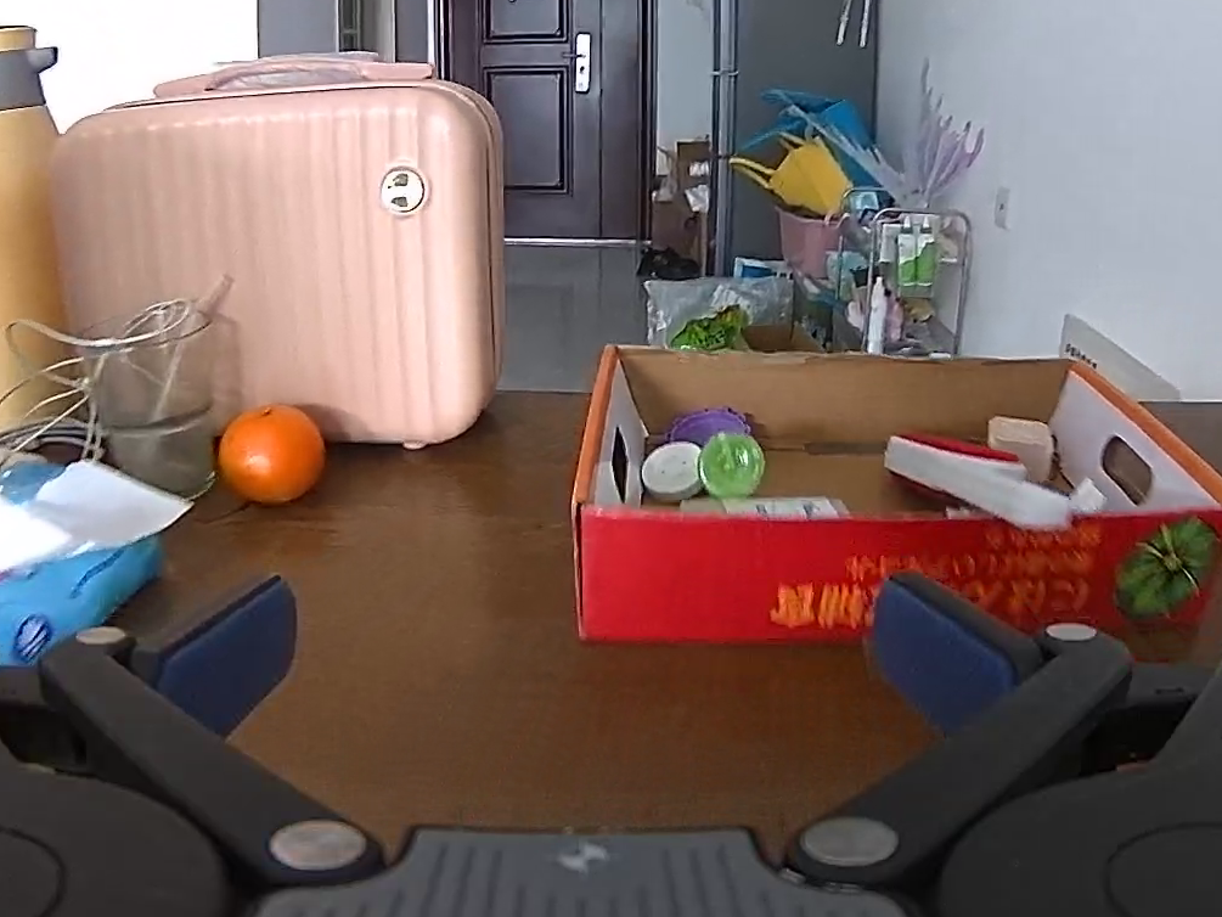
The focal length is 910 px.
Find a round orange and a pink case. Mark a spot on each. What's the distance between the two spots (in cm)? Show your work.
Round orange: pixel (271, 449), depth ≈ 51.0 cm
Pink case: pixel (345, 196), depth ≈ 53.4 cm
Offset in the image plane ≈ 15.6 cm
Depth offset = 53.4 - 51.0 = 2.4 cm
Straight-line distance = √(offset in the image plane² + depth offset²) = √(15.6² + 2.4²) = 15.8 cm
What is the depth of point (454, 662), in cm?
39.0
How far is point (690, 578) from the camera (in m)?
0.39
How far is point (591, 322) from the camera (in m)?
3.58
